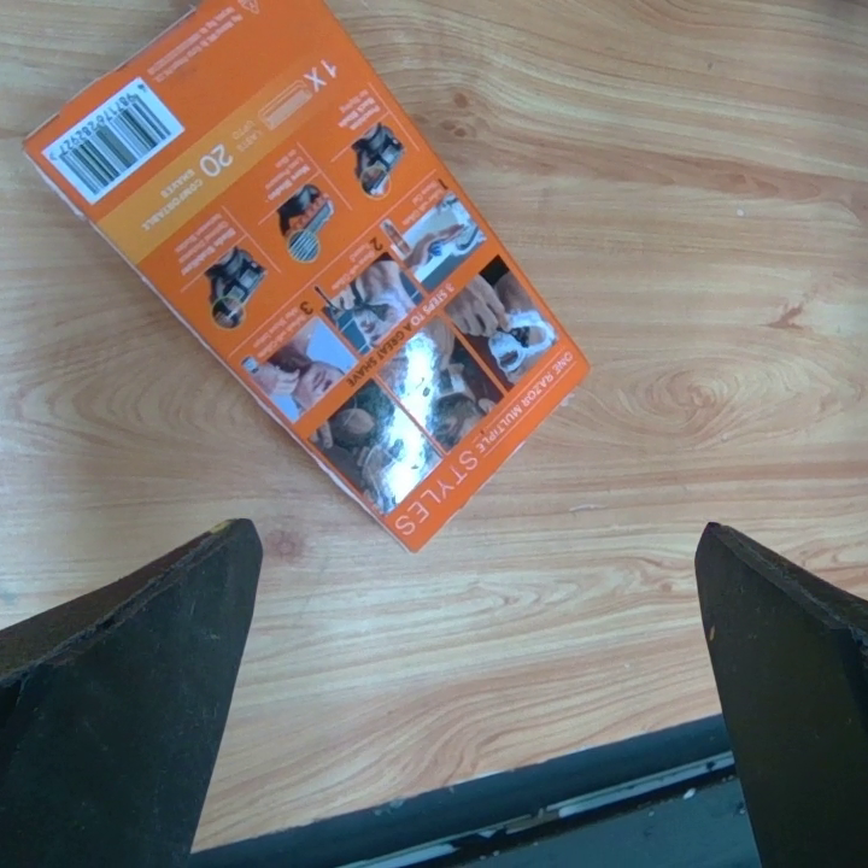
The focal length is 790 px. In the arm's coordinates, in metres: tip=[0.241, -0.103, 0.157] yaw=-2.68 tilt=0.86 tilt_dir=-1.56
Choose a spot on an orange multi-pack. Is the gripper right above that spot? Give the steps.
Orange multi-pack: at (236, 154)
Spot straight below the gripper: (312, 454)
Gap right in the image: about -0.023 m
Gap up in the image: about 0.094 m
Image right, in the arm's axes = (cos(yaw), sin(yaw)) = (cos(-2.68), sin(-2.68)) = (-0.895, -0.445)
Image up, in the arm's axes = (-sin(yaw), cos(yaw)) = (0.445, -0.895)
Move = gap right * image right + gap up * image up = -0.023 * (-0.895, -0.445) + 0.094 * (0.445, -0.895) = (0.062, -0.074) m
Goal = tip + move = (0.241, -0.103) + (0.062, -0.074) = (0.303, -0.177) m
Distance to move = sqrt(0.062^2 + (-0.074)^2) = 0.097 m
Lined up (within 0.02 m)? 0.097 >= 0.02, so no
